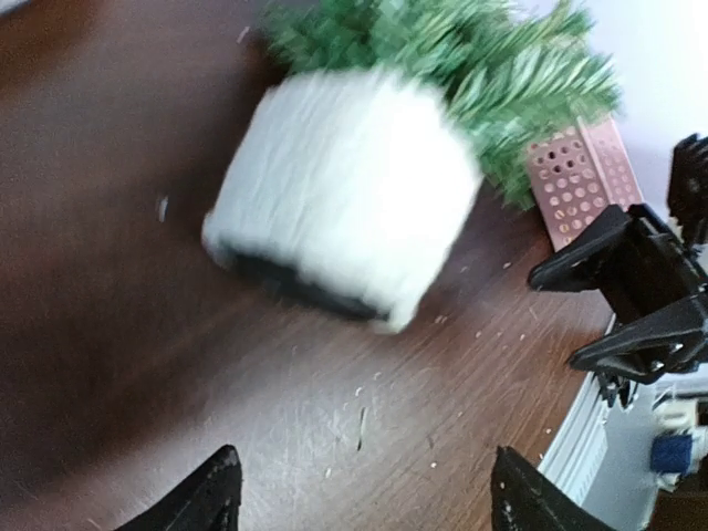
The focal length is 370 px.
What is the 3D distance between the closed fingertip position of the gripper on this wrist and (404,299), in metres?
0.062

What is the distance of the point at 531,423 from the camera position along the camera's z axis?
293 mm

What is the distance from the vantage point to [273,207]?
0.115 meters

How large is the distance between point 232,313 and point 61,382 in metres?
0.089

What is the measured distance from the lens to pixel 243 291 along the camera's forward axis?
6.96 inches

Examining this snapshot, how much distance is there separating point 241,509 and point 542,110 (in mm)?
228

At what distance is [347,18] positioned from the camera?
0.152 m

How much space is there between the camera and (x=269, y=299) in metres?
0.184

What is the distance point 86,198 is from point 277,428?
0.145 meters

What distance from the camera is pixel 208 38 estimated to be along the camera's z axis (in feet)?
0.611

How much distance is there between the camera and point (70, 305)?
12.8 centimetres

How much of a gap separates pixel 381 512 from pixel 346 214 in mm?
181

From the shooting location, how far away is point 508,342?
0.949 ft

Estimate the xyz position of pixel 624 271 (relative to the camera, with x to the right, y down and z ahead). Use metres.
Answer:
(0.175, -0.003, 0.209)

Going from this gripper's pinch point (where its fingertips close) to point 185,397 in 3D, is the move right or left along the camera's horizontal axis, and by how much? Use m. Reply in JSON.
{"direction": "left", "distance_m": 0.082}

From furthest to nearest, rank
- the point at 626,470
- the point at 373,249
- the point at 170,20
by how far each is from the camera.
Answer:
1. the point at 626,470
2. the point at 170,20
3. the point at 373,249

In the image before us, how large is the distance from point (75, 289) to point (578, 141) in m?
0.396

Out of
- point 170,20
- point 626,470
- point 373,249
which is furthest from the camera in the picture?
point 626,470

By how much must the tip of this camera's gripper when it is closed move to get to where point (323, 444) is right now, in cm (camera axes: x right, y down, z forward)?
(-2.3, 3.6, 9.1)

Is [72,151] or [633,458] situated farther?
[633,458]

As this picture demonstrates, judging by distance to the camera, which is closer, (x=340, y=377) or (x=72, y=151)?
(x=72, y=151)

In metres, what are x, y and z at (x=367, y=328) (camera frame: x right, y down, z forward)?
(0.002, 0.030, 0.214)

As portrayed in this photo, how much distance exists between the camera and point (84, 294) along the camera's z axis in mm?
132

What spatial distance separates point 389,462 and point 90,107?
0.260 meters

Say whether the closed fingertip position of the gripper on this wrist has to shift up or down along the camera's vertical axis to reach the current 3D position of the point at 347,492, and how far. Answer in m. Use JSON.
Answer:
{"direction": "down", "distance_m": 0.068}

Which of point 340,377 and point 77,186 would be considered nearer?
point 77,186

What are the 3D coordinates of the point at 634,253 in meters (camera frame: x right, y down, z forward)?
(0.172, -0.014, 0.193)
